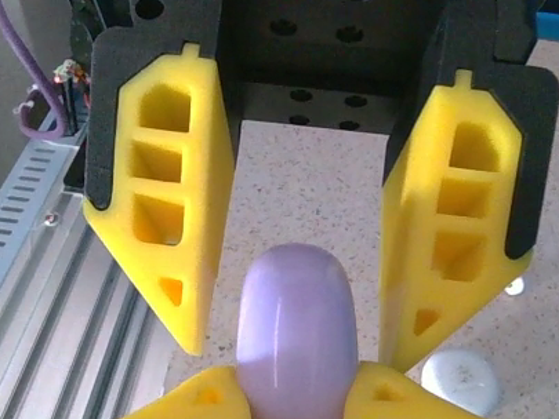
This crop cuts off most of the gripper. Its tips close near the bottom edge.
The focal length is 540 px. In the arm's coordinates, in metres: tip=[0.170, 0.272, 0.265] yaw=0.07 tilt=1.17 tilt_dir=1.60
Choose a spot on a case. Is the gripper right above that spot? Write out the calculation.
Case: pixel (293, 346)
Spot straight below the gripper: (299, 400)
Gap right in the image ≈ -0.003 m
Gap up in the image ≈ 0.002 m
Image right, in the arm's axes = (cos(yaw), sin(yaw)) = (cos(0.07), sin(0.07)) = (0.998, 0.070)
Image up, in the arm's axes = (-sin(yaw), cos(yaw)) = (-0.070, 0.998)
Move = gap right · image right + gap up · image up = -0.003 · (0.998, 0.070) + 0.002 · (-0.070, 0.998) = (-0.003, 0.002) m
Goal = tip + move = (0.170, 0.272) + (-0.003, 0.002) = (0.167, 0.274) m
Distance to move = √((-0.003)² + 0.002²) = 0.004 m
Lined up (within 0.02 m)? 0.004 < 0.02, so yes
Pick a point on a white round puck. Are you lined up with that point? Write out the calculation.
White round puck: pixel (460, 376)
Spot straight below the gripper: (299, 400)
Gap right in the image ≈ 0.131 m
Gap up in the image ≈ 0.104 m
Image right, in the arm's axes = (cos(yaw), sin(yaw)) = (cos(0.07), sin(0.07)) = (0.998, 0.070)
Image up, in the arm's axes = (-sin(yaw), cos(yaw)) = (-0.070, 0.998)
Move = gap right · image right + gap up · image up = 0.131 · (0.998, 0.070) + 0.104 · (-0.070, 0.998) = (0.123, 0.113) m
Goal = tip + move = (0.170, 0.272) + (0.123, 0.113) = (0.293, 0.385) m
Distance to move = √(0.123² + 0.113²) = 0.167 m
Lined up (within 0.02 m)? 0.167 ≥ 0.02, so no
